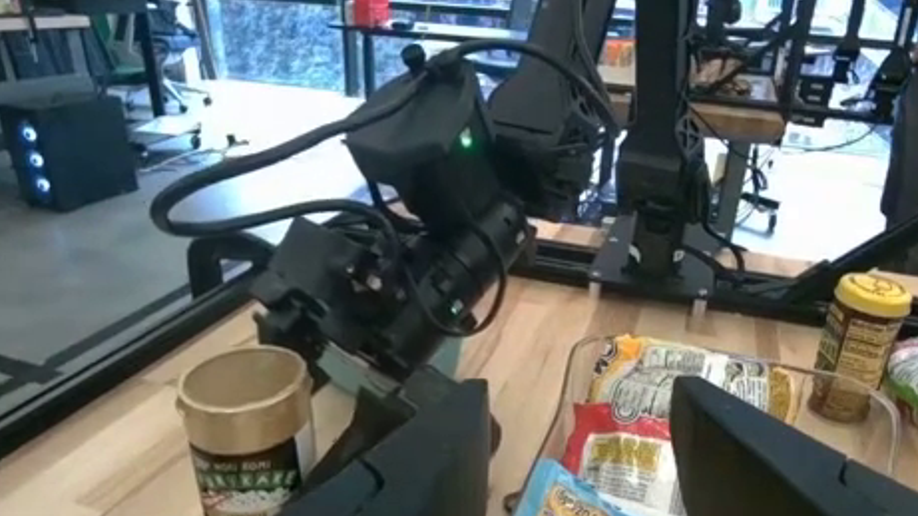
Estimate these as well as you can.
Operator: Up or down in my own frame, to aim at the cup @ (249, 441)?
Robot: Down
